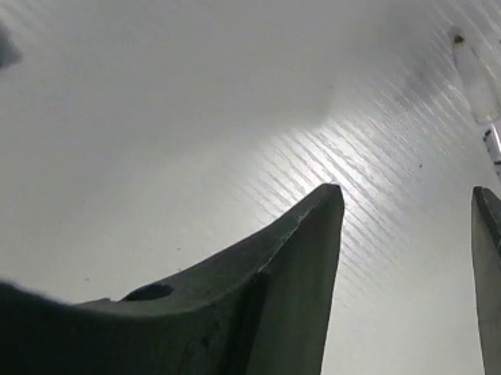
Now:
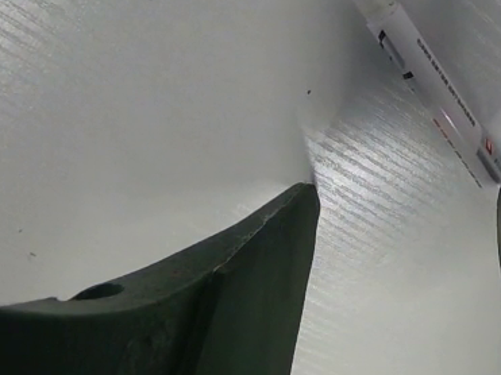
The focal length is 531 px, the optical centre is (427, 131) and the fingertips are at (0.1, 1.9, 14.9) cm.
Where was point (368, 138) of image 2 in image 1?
[457, 205]
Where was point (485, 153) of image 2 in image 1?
out of view
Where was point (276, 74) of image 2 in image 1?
[403, 151]
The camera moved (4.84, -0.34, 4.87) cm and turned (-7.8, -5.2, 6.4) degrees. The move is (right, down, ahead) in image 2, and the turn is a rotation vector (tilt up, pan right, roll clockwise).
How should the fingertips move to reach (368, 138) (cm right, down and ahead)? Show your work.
Same point in image 1: (457, 205)
Lens distortion: small
With the camera's turn undone = (457, 205) rotated by (7.8, 5.2, -6.4) degrees = (509, 126)
Disparity in x = 509 − 368 = 141 px
Pixels from centre = 509 − 427 = 82 px
Depth = (focal length × move right − pixels from centre × move ahead) ÷ disparity = (531 × 4.84 − 82 × 4.87) ÷ 141 = (2570.04 − 399.34) ÷ 141 = 2170.7 ÷ 141 = 15.4 cm
Right of the camera = (x − centre x) × depth ÷ focal length = (368 − 427) × 15.4 ÷ 531 = -1.7 cm
Down from the camera = (y − centre y) × depth ÷ focal length = (138 − 131) × 15.4 ÷ 531 = 0.2 cm
Offset = (right, down, depth) − fingertips = (-1.7, 0.2, 15.4) − (0.1, 1.9, 14.9) = (-1.8, -1.7, 0.5) cm
Between the fingers? no
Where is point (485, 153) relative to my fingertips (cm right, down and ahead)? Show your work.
Same point in image 1: out of view, so can't triangulate
Depth by eye ≈ 16.3 cm
Right of the camera = (x − centre x) × depth ÷ focal length = (485 − 427) × 16.3 ÷ 531 = 1.8 cm
Down from the camera = (y − centre y) × depth ÷ focal length = (153 − 131) × 16.3 ÷ 531 = 0.7 cm
Offset = (right, down, depth) − fingertips = (1.8, 0.7, 16.3) − (0.1, 1.9, 14.9) = (1.7, -1.2, 1.4) cm
Between the fingers? no
